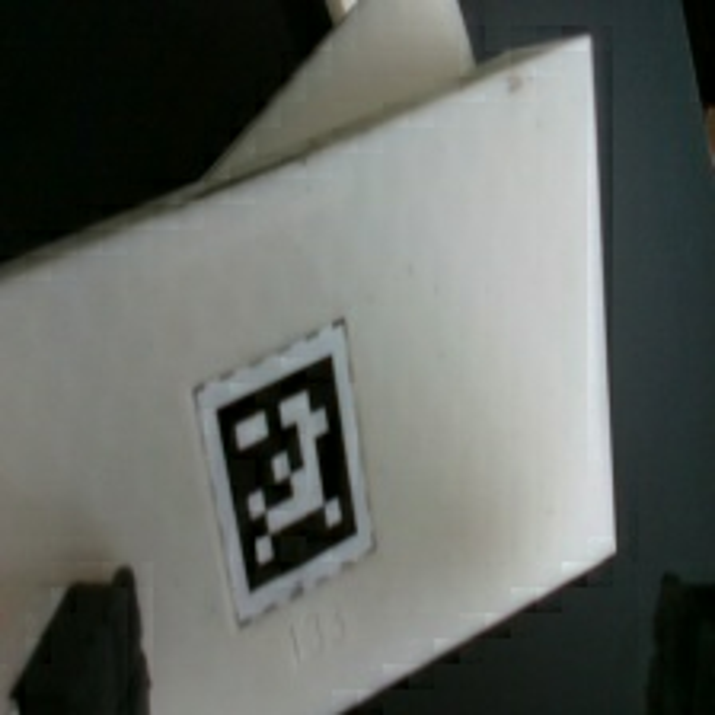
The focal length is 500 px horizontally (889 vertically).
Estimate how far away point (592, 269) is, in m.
0.091
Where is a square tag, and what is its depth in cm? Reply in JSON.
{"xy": [282, 442], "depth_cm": 8.4}
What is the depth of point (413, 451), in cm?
8.9
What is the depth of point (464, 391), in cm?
8.9
